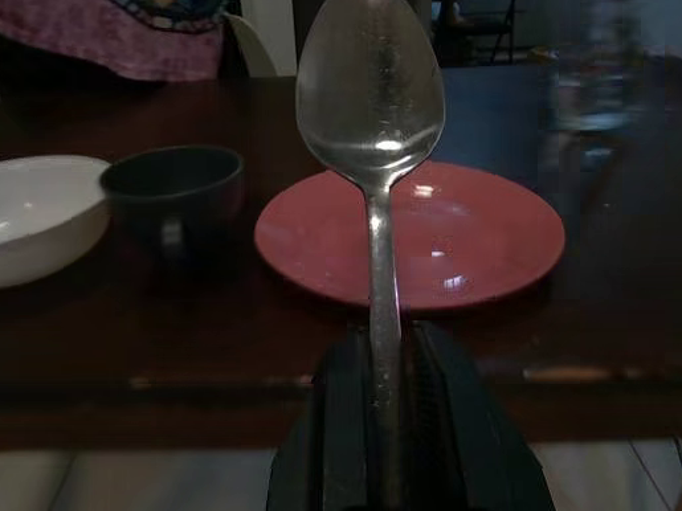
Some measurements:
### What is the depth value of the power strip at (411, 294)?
not found

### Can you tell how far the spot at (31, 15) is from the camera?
about 76.1 cm

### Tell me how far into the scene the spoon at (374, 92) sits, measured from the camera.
about 14.0 cm

